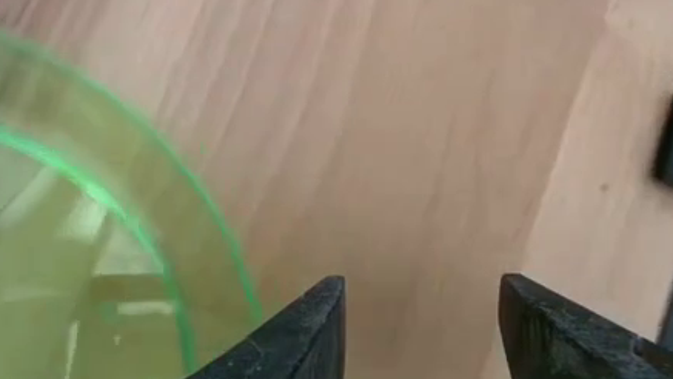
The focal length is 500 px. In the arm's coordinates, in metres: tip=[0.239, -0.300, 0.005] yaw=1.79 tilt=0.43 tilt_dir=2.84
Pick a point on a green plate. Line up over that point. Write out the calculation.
Green plate: at (19, 225)
Spot straight below the gripper: (406, 293)
Gap right in the image ≈ -0.085 m
Gap up in the image ≈ 0.017 m
Image right, in the arm's axes = (cos(yaw), sin(yaw)) = (cos(1.79), sin(1.79)) = (-0.217, 0.976)
Image up, in the arm's axes = (-sin(yaw), cos(yaw)) = (-0.976, -0.217)
Move = gap right * image right + gap up * image up = -0.085 * (-0.217, 0.976) + 0.017 * (-0.976, -0.217) = (0.002, -0.087) m
Goal = tip + move = (0.239, -0.300) + (0.002, -0.087) = (0.241, -0.387) m
Length of the move = sqrt(0.002^2 + (-0.087)^2) = 0.087 m
Lined up before moving (within 0.02 m)? 0.087 >= 0.02, so no
